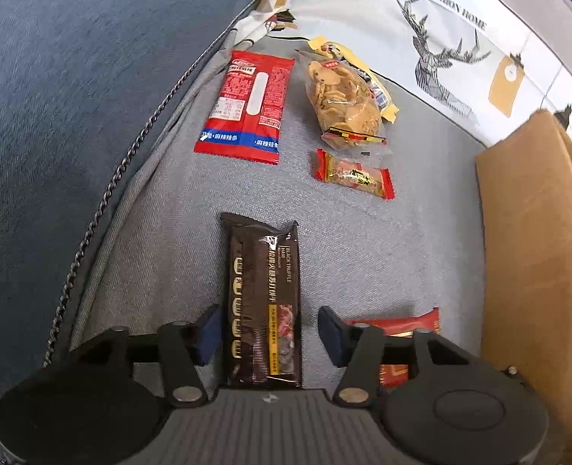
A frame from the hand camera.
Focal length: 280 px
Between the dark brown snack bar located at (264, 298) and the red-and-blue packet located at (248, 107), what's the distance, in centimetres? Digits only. 15.4
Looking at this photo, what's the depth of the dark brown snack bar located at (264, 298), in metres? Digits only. 0.155
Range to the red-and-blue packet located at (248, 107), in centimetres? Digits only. 21.6
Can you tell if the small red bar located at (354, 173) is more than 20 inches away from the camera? No
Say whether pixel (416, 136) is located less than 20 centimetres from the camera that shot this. No
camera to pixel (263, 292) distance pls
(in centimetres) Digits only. 15.6
